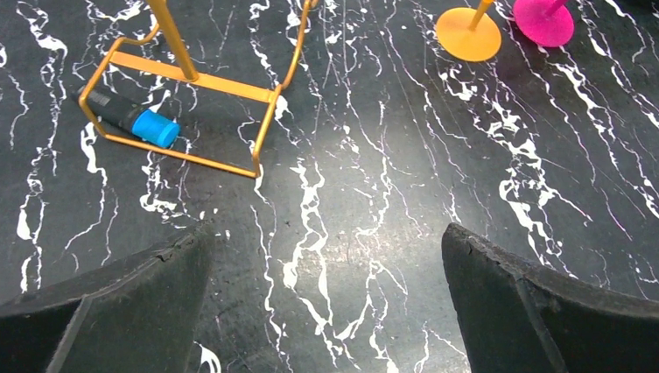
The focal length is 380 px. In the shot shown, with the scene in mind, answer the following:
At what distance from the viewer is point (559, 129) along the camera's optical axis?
1.259ft

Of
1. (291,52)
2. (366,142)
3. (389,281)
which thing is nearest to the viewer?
(389,281)

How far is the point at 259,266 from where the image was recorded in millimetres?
316

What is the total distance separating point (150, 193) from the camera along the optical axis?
0.331 metres

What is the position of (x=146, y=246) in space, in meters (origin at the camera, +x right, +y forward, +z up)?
(-0.152, 0.315, -0.050)

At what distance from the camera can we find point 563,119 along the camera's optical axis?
1.275 ft

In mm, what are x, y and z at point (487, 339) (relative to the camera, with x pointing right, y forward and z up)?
(45, 106, -43)

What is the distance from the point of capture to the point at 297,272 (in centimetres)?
31.6

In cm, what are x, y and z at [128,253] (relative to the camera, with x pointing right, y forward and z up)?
(-16.6, 31.2, -5.5)

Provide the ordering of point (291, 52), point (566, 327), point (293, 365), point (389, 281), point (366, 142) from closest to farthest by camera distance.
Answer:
point (566, 327) < point (293, 365) < point (389, 281) < point (366, 142) < point (291, 52)

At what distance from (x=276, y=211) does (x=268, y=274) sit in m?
0.055

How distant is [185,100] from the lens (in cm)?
36.6

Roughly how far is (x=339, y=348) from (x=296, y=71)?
0.865 ft

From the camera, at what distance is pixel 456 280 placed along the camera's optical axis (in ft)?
0.433

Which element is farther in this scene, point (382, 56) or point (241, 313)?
point (382, 56)

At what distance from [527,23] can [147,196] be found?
44.7 centimetres

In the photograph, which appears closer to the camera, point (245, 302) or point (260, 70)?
point (245, 302)

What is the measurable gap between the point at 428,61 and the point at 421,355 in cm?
29.0

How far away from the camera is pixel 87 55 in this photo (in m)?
0.376

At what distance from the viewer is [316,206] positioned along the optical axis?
338mm

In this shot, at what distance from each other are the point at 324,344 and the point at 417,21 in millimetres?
349

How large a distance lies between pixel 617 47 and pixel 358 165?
1.136 ft

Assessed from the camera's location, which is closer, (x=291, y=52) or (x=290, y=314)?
(x=290, y=314)
